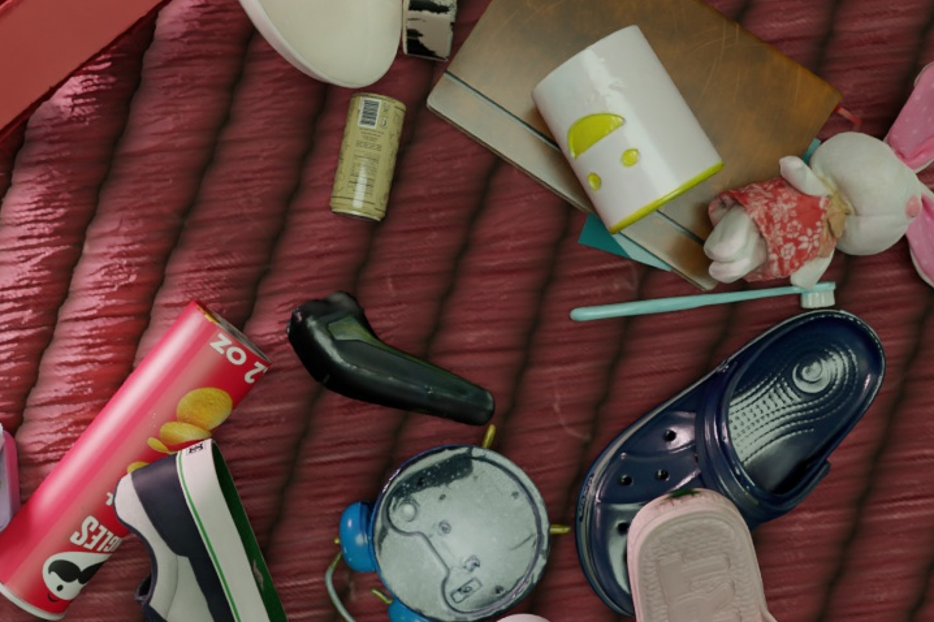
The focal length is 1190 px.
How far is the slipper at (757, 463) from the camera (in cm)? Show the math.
Edges: (579, 559), (883, 347)
Real size parallel to the image plane ≈ 24.1 cm
Size in the image = √((883 - 579)² + (559 - 347)²) = 371 px
Depth = focal length · real size / size in the image = 1190 · 24.1 / 371 = 77.3 cm
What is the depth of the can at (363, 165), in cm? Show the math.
Edges: (380, 94), (355, 217)
Real size parallel to the image plane ≈ 8.4 cm
Size in the image = √((380 - 355)² + (217 - 94)²) = 126 px
Depth = focal length · real size / size in the image = 1190 · 8.4 / 126 = 79.3 cm
